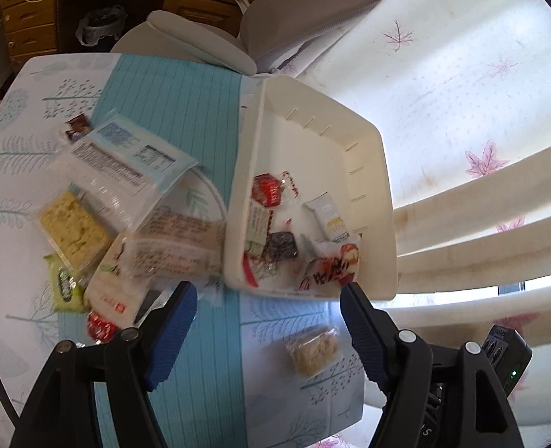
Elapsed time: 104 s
Q: I need to know which is nearer the camera, the spot at pixel (268, 177) or the white bin at pixel (371, 207).
A: spot at pixel (268, 177)
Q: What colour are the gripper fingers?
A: Black
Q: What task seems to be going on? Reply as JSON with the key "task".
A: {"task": "sorting small wrapped packets between the table and a bin"}
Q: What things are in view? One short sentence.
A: A plastic bin, wrapped packets, a striped tablecloth, a flower-patterned curtain, wooden furniture and black gripper fingers are in view.
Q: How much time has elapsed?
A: 104 s
Q: How far would I have to move to get from the yellow cracker pack at pixel (75, 228) to the spot at pixel (127, 159) in a straight line, in inches? Round it. Leave out the unit.
A: 4
Q: how far away is the spot at pixel (127, 159) from the camera in this shot
In inches, please. Round it. Leave out the unit.
A: 9
